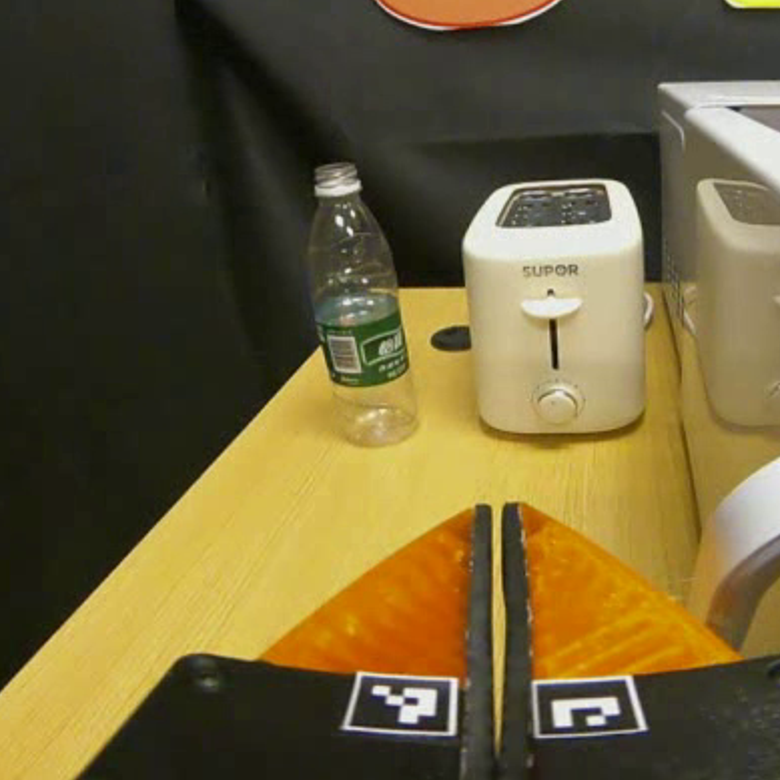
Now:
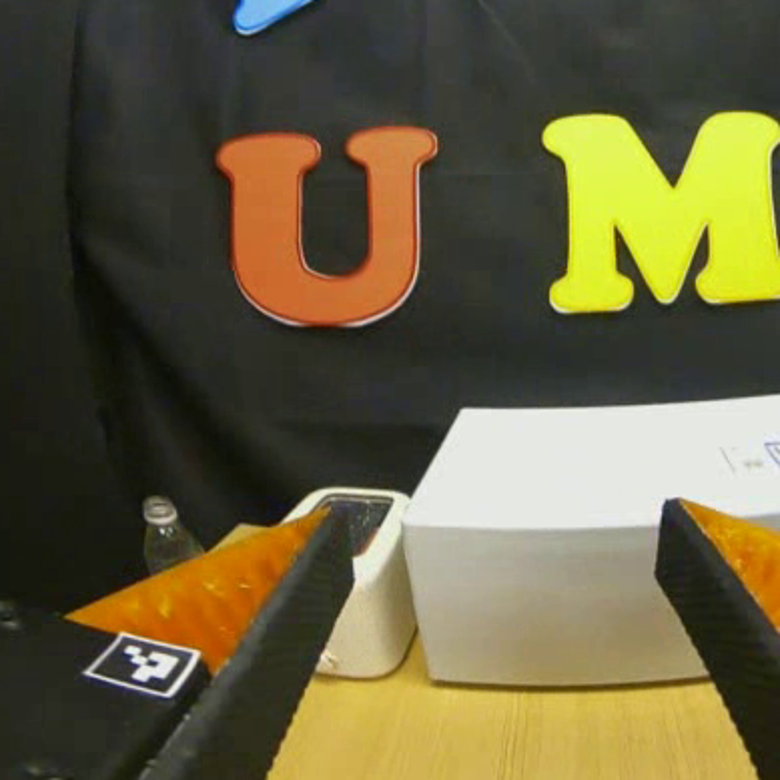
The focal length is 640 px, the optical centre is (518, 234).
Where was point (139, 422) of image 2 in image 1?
[242, 170]
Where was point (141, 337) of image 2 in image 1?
[253, 75]
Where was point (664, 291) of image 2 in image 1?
out of view
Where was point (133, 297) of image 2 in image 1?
[246, 28]
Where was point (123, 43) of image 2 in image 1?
out of view
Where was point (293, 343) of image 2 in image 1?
[434, 55]
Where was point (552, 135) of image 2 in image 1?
out of view
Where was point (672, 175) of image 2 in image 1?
out of view
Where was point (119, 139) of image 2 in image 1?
out of view
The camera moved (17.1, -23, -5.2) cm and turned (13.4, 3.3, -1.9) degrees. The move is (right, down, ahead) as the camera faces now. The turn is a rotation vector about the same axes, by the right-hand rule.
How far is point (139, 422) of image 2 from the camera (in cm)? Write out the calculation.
Same point in image 1: (242, 170)
Lens distortion: too large to triangulate
Depth by eye ≈ 80.6 cm
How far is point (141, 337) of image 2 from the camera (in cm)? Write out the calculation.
Same point in image 1: (253, 75)
Lens distortion: too large to triangulate
Depth by eye ≈ 79.2 cm
